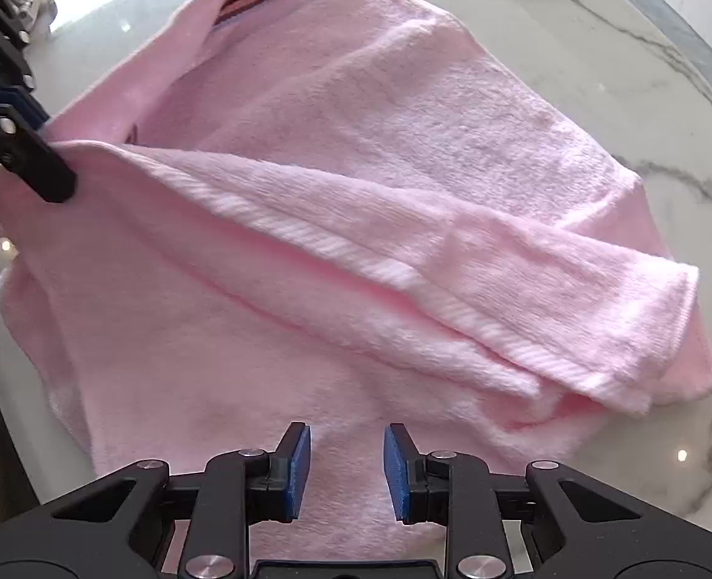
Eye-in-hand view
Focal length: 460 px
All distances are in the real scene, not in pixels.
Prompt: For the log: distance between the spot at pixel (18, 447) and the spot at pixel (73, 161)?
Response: 170 mm

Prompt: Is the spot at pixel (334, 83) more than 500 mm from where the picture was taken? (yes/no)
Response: no

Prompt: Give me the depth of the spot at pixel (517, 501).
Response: 83 mm

